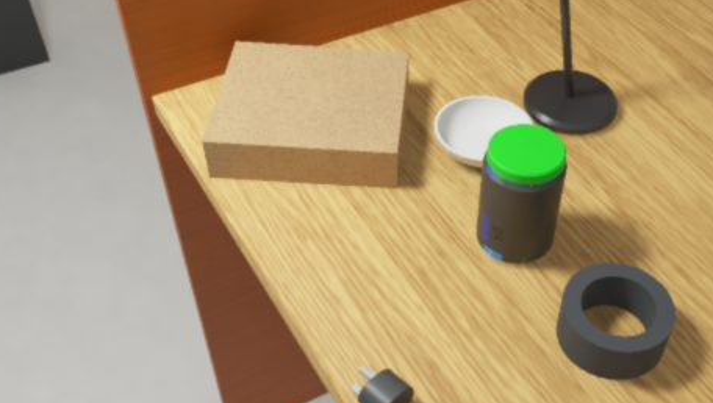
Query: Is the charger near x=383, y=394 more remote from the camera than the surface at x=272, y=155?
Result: nope
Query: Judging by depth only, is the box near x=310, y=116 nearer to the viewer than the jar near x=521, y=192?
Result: nope
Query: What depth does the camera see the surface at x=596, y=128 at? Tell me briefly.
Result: 110.5 cm, roughly.
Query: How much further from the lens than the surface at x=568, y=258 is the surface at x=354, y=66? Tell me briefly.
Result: 16.0 cm, approximately.
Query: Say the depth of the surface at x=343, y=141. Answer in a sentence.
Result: I'd estimate 102.8 cm.
